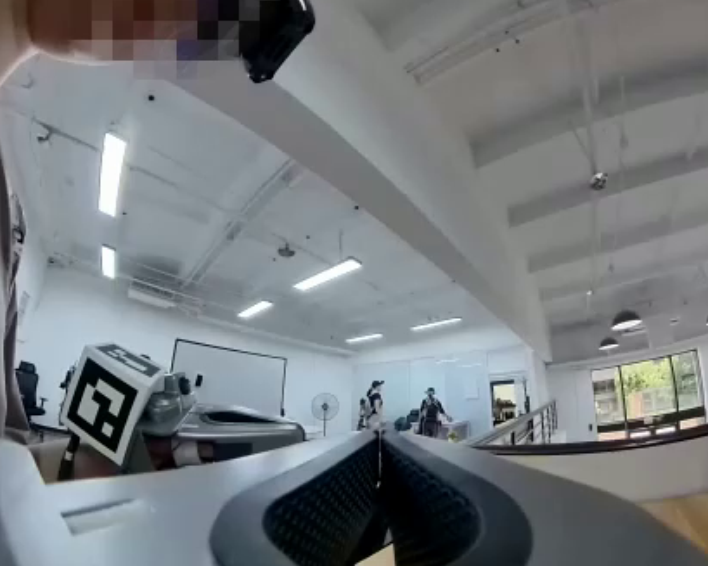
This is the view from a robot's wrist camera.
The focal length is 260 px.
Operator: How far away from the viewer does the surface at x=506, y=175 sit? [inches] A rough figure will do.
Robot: roughly 112 inches
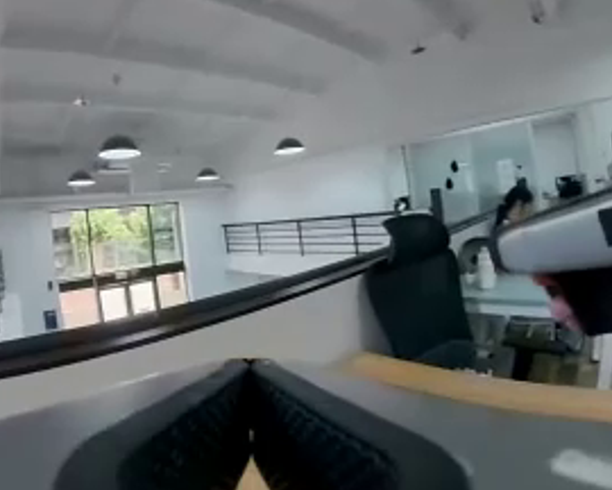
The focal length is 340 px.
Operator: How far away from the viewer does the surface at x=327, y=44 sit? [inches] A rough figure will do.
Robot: roughly 189 inches
